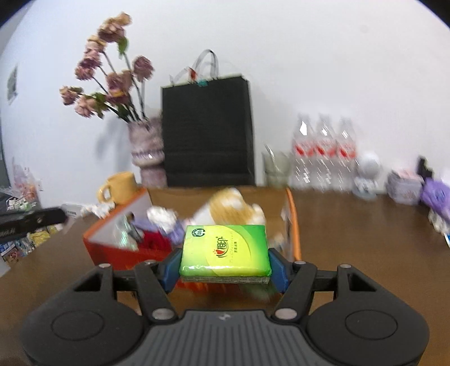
> Which is safer from a crop that removes the bottom part of the photo, the yellow mug or the green packet at pixel [218, 253]?
the yellow mug
> Would the yellow mug take up less of the picture if it were relocated to the green packet at pixel [218, 253]'s position?
no
> Which is horizontally closer to the left edge of the image, the yellow mug or the green packet at pixel [218, 253]?
the yellow mug
> Were this image turned on its side clockwise, would the green packet at pixel [218, 253] be shown below or above the yellow mug?
below
> If a lamp at the camera lit two equally pale objects, which would get more light, the green packet at pixel [218, 253] or the yellow mug?
the green packet
